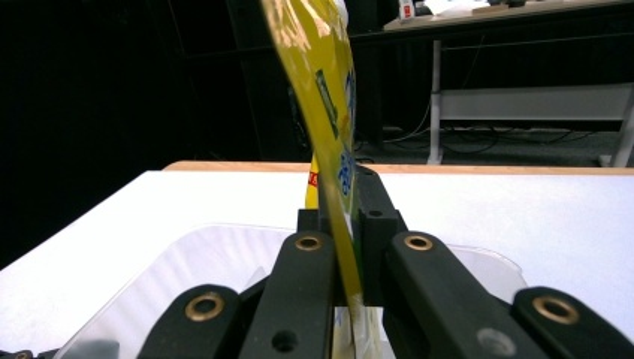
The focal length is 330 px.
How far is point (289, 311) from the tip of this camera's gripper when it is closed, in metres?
0.061

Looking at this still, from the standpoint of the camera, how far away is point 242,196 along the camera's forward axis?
0.464 meters

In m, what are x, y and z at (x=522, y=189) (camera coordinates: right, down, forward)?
(0.237, 0.012, 0.371)

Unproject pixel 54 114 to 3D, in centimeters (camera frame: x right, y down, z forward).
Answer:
(-84.4, -20.9, 103.9)

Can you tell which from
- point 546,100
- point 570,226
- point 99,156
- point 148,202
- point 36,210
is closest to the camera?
point 570,226

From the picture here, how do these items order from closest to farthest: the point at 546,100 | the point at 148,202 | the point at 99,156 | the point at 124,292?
1. the point at 124,292
2. the point at 148,202
3. the point at 99,156
4. the point at 546,100

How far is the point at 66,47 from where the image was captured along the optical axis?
1.050 meters

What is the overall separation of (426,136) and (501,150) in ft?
1.279

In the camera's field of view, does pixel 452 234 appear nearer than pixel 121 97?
Yes

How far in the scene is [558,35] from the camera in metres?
1.358

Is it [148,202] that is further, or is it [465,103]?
[465,103]

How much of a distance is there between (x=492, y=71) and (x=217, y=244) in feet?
5.420

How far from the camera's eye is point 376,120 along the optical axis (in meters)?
1.659

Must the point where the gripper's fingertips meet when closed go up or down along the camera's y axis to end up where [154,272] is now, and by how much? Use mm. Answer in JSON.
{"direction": "down", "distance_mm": 61}

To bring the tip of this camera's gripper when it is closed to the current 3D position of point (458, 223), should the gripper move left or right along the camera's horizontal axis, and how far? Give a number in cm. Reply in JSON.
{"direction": "right", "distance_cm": 14.0}

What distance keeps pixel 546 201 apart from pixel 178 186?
1.659 ft

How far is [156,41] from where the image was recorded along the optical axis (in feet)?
4.221

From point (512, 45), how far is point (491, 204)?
1431 mm

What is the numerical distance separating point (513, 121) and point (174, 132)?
5.224 ft

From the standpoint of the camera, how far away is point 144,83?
127.7 cm

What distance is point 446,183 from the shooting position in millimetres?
408

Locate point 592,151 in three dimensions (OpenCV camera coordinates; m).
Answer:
(1.320, -0.130, 1.540)

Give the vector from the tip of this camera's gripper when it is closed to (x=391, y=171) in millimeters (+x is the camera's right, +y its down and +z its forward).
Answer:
(100, -18, 362)

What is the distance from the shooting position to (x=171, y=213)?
458 mm

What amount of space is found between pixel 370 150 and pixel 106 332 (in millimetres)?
1683

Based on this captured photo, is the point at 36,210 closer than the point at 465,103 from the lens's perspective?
Yes

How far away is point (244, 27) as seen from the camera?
1300 mm
